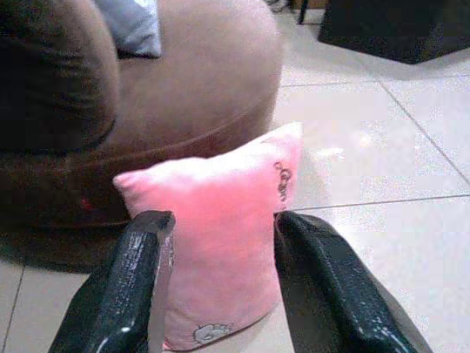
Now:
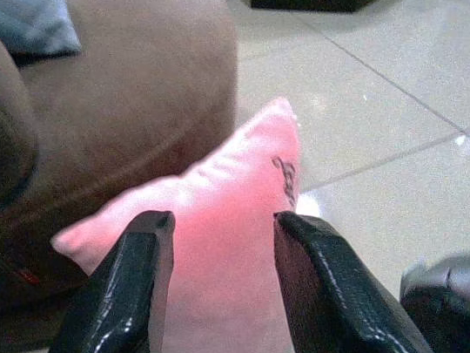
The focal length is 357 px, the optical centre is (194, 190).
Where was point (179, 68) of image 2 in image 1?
[227, 84]
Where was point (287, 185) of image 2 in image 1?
[281, 184]
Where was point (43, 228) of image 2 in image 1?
[106, 171]
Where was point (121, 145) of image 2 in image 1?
[172, 128]
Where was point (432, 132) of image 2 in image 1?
[446, 186]
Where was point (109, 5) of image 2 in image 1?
[188, 26]
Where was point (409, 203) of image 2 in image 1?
[403, 239]
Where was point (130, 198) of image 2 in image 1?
[169, 165]
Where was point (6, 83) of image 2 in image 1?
[110, 72]
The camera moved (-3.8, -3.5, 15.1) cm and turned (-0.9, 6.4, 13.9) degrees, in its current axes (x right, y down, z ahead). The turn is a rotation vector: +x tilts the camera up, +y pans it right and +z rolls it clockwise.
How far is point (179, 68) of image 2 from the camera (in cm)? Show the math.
In image 1: (227, 84)
Lens distortion: small
Without the rotation = (227, 84) rotated by (0.9, -6.4, -13.9) degrees = (160, 78)
Parallax in x = 160 - 179 = -19 px
Pixels from centre = 160 - 194 = -34 px
Depth = (focal length · move right - pixels from centre · move ahead) / parallax = (357 · (-3.8) - (-34) · 15.1) / (-19) = (-1356.6 - (-513.4)) / (-19) = -843.2 / (-19) = 44.4 cm
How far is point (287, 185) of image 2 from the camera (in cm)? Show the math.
In image 1: (281, 184)
Lens distortion: small
Without the rotation = (281, 184) rotated by (0.9, -6.4, -13.9) degrees = (236, 163)
Parallax in x = 236 - 287 = -51 px
Pixels from centre = 236 - 194 = 42 px
Depth = (focal length · move right - pixels from centre · move ahead) / parallax = (357 · (-3.8) - 42 · 15.1) / (-51) = (-1356.6 - 634.2) / (-51) = -1990.8 / (-51) = 39.0 cm
